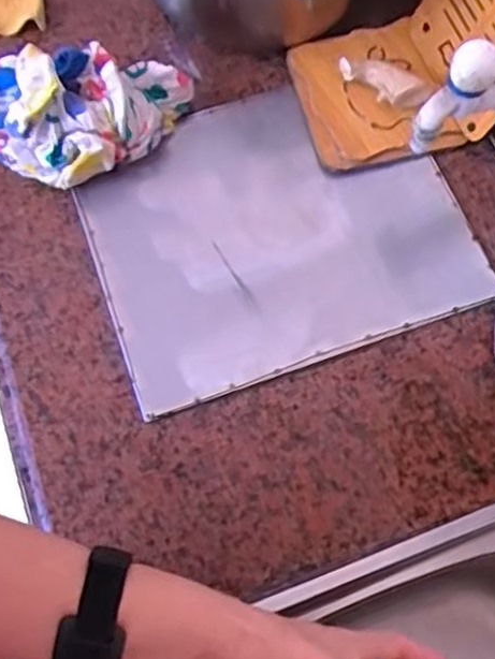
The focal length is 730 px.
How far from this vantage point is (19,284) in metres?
0.606

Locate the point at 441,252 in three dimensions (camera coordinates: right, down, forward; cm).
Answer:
(16.5, -6.5, 61.9)

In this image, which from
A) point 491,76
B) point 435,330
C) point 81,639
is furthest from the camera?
point 435,330

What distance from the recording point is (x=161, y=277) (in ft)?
2.069

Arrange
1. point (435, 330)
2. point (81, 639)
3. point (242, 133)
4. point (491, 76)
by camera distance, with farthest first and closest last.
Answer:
point (242, 133)
point (435, 330)
point (491, 76)
point (81, 639)

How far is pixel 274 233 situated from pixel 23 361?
0.235 m

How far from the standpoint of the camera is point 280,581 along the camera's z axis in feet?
1.725

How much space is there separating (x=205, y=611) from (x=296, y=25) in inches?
19.54

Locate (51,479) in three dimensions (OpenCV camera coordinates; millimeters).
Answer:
(-148, 112, 550)

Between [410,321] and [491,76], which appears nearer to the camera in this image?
[491,76]

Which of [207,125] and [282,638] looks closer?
[282,638]

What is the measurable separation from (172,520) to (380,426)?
0.569 feet

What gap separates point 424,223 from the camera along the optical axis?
0.625m

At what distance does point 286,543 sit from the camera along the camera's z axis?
0.536m

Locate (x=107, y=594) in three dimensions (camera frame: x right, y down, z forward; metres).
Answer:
(-0.074, 0.140, 0.389)

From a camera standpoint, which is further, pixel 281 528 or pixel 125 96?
pixel 125 96

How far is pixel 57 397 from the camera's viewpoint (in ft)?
1.884

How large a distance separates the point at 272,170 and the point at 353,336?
172mm

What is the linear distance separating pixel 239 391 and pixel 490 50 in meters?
0.303

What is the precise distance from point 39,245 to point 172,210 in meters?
0.120

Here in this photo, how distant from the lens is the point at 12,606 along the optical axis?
1.246ft

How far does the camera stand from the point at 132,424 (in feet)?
1.858

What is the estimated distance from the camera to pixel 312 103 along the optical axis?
636mm
